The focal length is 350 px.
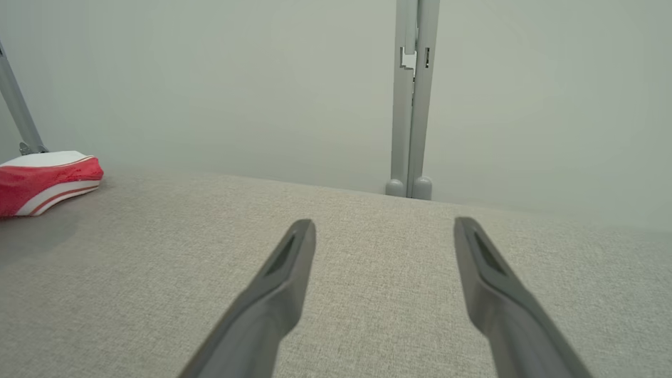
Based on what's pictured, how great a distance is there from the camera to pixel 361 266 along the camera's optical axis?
29.0 centimetres

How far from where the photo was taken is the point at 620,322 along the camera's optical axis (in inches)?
8.91

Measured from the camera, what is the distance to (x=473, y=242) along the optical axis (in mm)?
90

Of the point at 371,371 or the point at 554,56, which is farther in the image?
the point at 554,56

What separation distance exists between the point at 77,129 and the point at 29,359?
837mm

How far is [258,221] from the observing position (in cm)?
36.0

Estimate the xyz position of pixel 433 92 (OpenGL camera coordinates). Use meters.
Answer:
(0.179, 0.175, -0.631)

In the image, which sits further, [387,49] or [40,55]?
[40,55]

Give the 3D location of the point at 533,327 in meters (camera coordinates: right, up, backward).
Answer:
(0.039, -0.027, -0.064)

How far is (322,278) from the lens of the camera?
278 millimetres

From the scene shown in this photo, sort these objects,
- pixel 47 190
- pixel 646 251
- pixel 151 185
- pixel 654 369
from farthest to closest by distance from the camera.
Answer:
1. pixel 151 185
2. pixel 47 190
3. pixel 646 251
4. pixel 654 369

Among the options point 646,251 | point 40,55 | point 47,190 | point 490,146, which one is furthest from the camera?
point 40,55

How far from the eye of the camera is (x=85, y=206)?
40.1 cm

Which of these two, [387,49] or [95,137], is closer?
[387,49]

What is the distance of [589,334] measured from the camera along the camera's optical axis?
0.219 metres

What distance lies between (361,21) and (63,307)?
1.831 ft

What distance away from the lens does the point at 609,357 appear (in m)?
0.203

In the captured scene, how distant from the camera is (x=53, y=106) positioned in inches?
35.08

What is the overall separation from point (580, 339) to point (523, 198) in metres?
0.502

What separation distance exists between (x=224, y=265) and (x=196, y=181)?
19.6 centimetres

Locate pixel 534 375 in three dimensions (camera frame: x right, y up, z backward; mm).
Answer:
(35, -33, -57)

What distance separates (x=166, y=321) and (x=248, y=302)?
0.208 metres

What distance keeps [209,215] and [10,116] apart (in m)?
0.886
